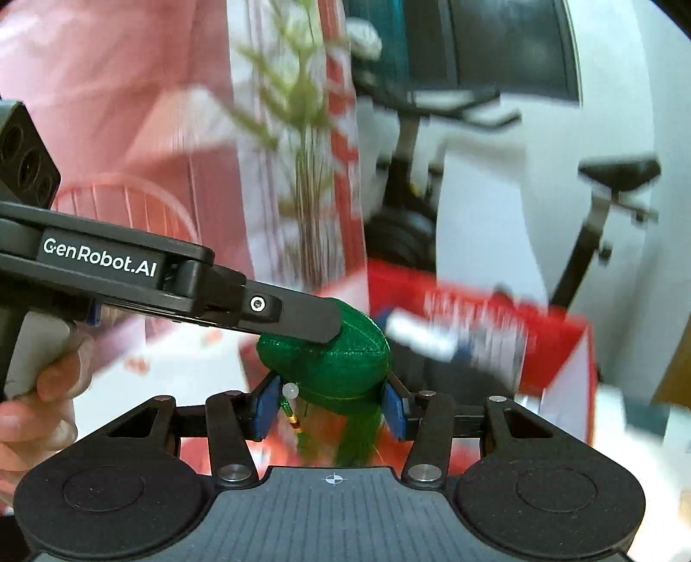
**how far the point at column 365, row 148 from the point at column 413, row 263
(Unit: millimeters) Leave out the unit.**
488

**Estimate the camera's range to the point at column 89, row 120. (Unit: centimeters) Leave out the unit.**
32.7

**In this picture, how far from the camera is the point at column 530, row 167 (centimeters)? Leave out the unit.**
85.8

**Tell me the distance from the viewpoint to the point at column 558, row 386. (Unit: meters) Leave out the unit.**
0.281

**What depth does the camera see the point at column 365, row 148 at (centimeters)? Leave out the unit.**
110.1

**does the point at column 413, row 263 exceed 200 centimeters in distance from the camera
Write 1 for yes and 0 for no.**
0

